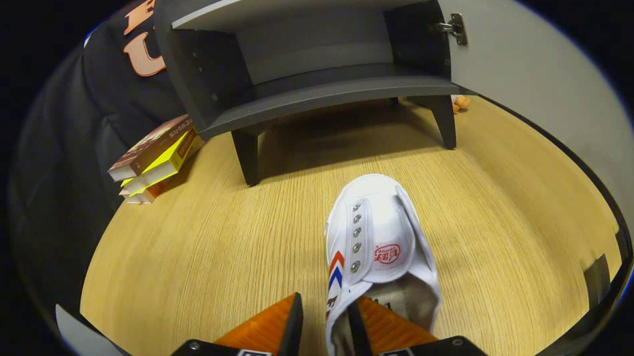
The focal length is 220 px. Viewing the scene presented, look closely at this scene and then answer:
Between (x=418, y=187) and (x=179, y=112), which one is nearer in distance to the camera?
(x=418, y=187)

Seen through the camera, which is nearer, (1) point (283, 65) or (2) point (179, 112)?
(1) point (283, 65)

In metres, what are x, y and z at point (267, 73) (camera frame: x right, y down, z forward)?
(-0.116, -0.286, 0.453)

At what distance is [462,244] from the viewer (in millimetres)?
182

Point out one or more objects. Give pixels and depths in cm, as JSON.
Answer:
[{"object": "counter", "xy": [194, 259], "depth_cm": 23.8}]

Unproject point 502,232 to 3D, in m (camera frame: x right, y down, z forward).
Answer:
(0.212, 0.062, 0.177)

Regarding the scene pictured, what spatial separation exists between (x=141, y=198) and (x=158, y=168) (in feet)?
0.37

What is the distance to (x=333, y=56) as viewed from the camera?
43.6 centimetres

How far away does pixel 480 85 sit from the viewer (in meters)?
0.18

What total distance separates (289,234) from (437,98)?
30.5cm

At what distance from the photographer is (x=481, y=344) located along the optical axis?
0.09 metres

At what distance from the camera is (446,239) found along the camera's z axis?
19.3 cm

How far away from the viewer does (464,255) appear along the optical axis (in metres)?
0.17

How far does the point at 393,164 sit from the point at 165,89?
81.9 cm

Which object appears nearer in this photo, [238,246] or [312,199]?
[238,246]

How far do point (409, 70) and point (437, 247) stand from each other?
34.5cm

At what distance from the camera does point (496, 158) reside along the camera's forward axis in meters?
0.28

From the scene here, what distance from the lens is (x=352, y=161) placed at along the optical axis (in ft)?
1.08
